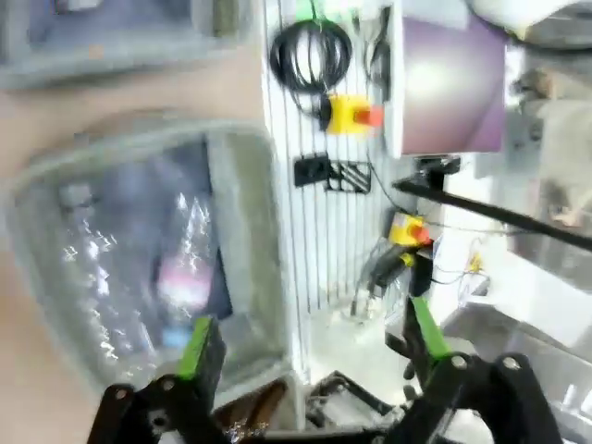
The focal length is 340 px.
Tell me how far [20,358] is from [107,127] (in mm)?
269

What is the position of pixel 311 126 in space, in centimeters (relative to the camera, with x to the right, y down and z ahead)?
(2.8, -18.3, 59.1)

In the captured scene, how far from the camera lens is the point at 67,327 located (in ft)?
0.763

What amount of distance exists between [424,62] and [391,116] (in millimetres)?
142

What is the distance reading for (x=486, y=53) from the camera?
2.247ft

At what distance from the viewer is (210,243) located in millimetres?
367

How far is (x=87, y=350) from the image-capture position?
0.258 metres

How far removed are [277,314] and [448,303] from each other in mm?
826

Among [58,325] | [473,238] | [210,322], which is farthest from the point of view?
[473,238]

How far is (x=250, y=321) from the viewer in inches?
16.11

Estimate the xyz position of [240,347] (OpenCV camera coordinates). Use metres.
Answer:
(-0.069, 0.149, 0.395)

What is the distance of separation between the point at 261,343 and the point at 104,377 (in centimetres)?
19.3

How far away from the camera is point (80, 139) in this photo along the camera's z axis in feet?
0.842

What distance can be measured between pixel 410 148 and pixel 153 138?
603 millimetres

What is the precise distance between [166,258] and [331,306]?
1.683ft

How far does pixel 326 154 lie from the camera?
2.073ft

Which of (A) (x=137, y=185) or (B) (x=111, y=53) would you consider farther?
(A) (x=137, y=185)

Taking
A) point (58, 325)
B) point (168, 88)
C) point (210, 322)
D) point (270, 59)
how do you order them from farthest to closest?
1. point (270, 59)
2. point (168, 88)
3. point (58, 325)
4. point (210, 322)

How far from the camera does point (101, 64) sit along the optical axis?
234 mm

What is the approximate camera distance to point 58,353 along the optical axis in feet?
0.946

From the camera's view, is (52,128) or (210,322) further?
(52,128)

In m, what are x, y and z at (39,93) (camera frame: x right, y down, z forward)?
(-0.228, -0.118, 0.218)
